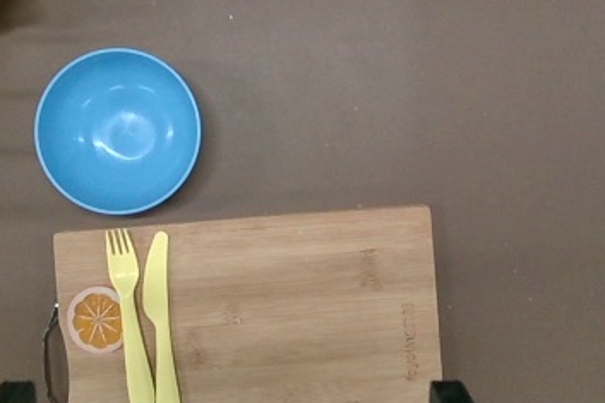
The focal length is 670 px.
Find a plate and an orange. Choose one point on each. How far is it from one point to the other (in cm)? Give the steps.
Plate: pixel (117, 119), depth ~ 58.2 cm
Orange: pixel (93, 309), depth ~ 57.5 cm
Difference across the image ~ 16.6 cm
Depth difference = 58.2 - 57.5 = 0.7 cm
Distance = sqrt(difference across the image**2 + depth difference**2) = sqrt(16.6**2 + 0.7**2) = 16.6 cm
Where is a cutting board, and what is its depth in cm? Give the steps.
Pixel: (307, 312)
Edge pixels: (70, 368), (437, 340)
Apparent span = sqrt((437 - 70)**2 + (368 - 340)**2) = 368 px
Physical span ~ 32.1 cm
Distance from the camera = focal length * physical span / apparent span = 670 * 32.1 / 368 = 58.4 cm
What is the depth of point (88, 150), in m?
0.576
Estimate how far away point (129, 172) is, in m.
0.580
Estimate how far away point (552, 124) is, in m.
0.598
